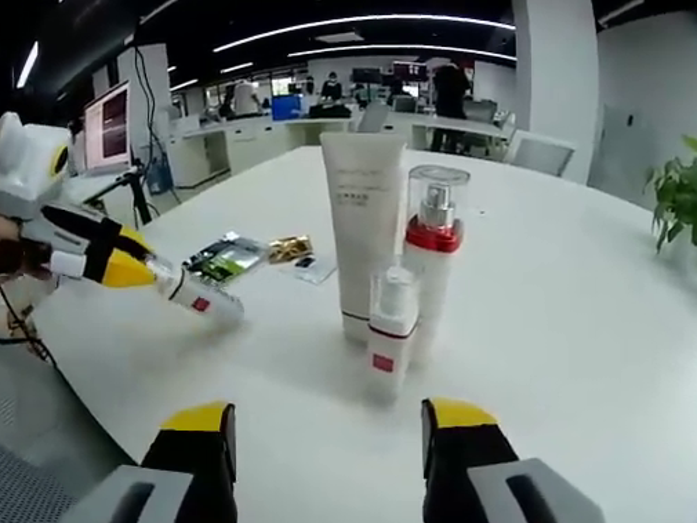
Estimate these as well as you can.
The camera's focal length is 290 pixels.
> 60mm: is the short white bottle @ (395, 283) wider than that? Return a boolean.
false
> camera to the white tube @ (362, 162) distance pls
18.9cm
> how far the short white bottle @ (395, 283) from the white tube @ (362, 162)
8.8cm
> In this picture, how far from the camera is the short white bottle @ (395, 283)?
16.3cm
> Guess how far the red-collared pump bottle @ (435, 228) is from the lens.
18.3cm
